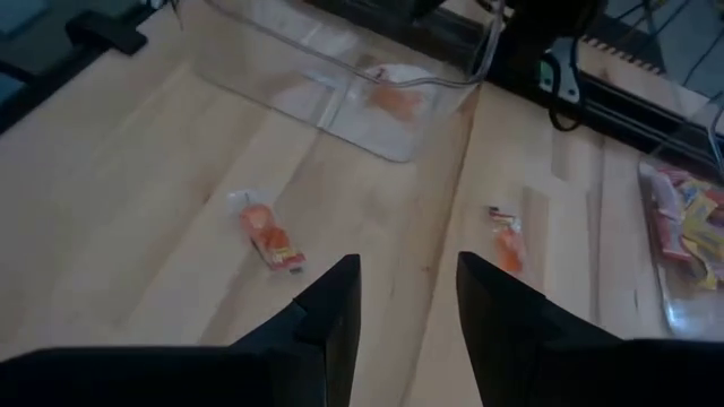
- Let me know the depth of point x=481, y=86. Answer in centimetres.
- Somewhere near 42.5 centimetres.
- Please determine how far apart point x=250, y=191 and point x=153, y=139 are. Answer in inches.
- 3.5 inches or so.
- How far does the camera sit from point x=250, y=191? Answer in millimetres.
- Roughly 287 millimetres from the viewpoint.
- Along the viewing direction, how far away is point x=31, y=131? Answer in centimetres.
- Looks like 26.8 centimetres.
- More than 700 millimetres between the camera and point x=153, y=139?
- no
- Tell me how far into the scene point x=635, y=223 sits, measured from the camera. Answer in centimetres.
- Point x=635, y=223 sits about 37.4 centimetres away.
